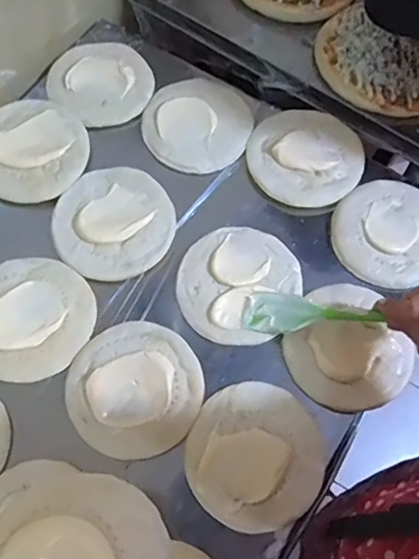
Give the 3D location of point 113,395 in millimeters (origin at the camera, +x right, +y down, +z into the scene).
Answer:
(-105, 127, 602)

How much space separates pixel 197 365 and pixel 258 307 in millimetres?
99

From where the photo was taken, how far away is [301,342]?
628 millimetres

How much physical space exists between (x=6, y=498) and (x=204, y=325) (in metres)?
0.278

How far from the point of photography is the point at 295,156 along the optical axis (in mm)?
728

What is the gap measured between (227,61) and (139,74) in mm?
144

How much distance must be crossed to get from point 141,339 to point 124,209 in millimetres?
179

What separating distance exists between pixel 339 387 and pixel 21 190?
1.529 feet

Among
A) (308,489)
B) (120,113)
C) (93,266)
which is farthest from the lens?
(120,113)

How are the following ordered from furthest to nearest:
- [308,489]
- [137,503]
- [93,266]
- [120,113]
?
[120,113]
[93,266]
[308,489]
[137,503]

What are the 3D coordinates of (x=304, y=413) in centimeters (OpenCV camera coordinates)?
(10.5, 14.9, 60.8)

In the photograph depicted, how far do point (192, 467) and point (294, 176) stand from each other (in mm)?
384

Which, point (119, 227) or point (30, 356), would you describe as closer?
point (30, 356)

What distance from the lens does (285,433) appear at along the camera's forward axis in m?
0.600

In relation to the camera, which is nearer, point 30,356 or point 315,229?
point 30,356

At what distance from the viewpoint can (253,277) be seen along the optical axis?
2.175 feet

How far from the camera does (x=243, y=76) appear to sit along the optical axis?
0.836 m

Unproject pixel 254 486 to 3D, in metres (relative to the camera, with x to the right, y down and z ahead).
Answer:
(0.047, 0.216, 0.572)

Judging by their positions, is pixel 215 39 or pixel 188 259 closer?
pixel 188 259

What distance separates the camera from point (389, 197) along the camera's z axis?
2.327 ft

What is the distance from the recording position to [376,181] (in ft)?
2.367

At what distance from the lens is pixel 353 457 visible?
138.0cm

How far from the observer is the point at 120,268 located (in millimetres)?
677
